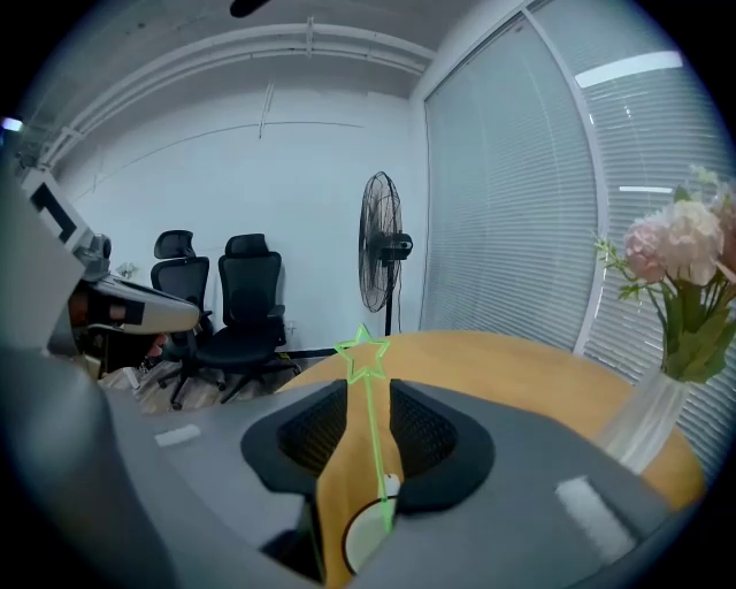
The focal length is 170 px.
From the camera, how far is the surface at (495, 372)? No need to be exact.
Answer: The surface at (495, 372) sits about 370 millimetres away.
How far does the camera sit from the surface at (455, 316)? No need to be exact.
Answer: Estimated at 1115 millimetres.
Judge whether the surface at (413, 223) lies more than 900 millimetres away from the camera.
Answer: yes
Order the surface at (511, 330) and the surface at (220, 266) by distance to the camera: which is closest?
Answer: I'd say the surface at (511, 330).
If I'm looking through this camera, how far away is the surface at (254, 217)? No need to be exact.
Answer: It's about 1257 millimetres away.
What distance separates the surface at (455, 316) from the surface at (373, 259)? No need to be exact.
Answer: approx 687 millimetres
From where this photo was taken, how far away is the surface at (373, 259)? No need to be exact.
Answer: Its depth is about 1129 millimetres.
